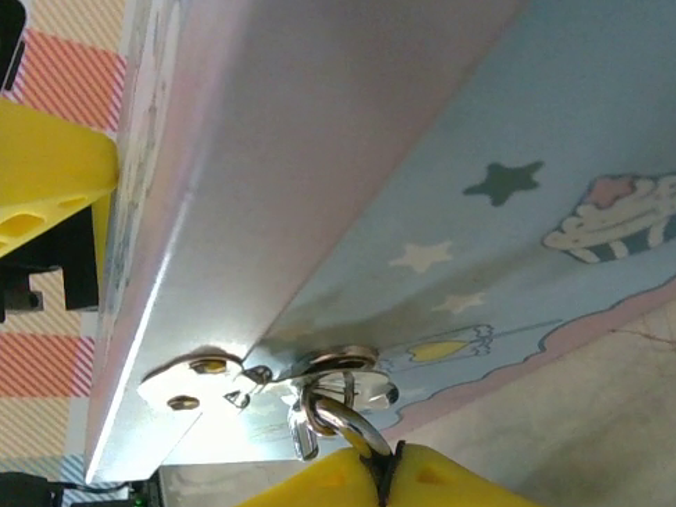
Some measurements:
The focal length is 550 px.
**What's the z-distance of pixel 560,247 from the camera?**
0.07 m

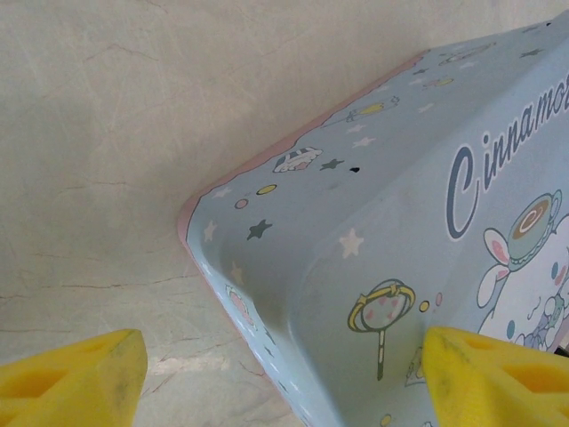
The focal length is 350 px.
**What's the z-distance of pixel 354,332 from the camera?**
0.08 m

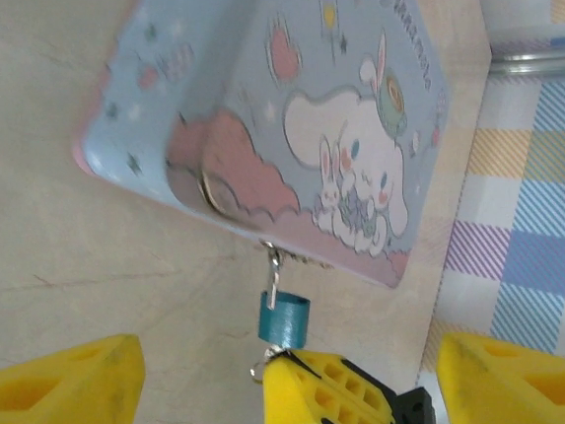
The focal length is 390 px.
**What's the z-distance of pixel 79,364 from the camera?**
0.08 m

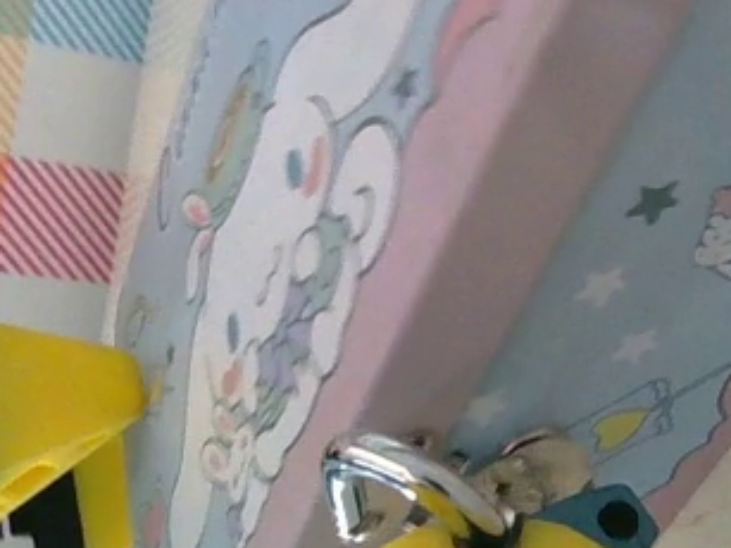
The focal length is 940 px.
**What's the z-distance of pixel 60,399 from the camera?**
0.20 m

